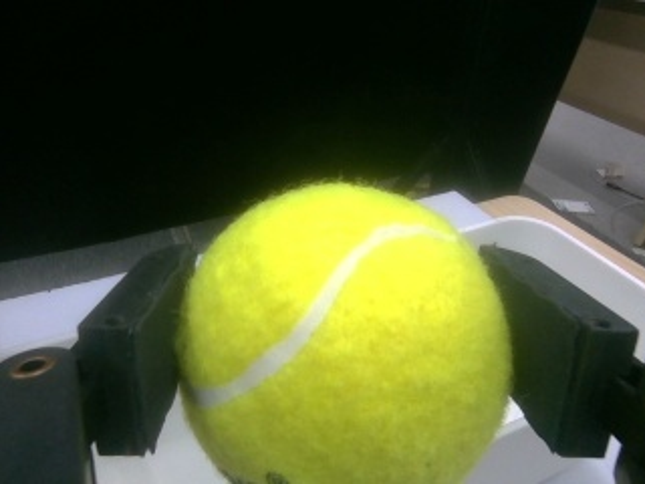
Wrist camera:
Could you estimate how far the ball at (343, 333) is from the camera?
Roughly 0.055 m.
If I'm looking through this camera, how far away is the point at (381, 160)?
Roughly 1.232 m.
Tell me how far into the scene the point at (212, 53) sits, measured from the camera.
Roughly 0.850 m.
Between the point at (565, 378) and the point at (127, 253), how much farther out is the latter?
Roughly 1.220 m.
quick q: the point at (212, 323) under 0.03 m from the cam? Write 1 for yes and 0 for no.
0
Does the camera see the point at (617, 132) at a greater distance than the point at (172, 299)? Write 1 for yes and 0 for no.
1
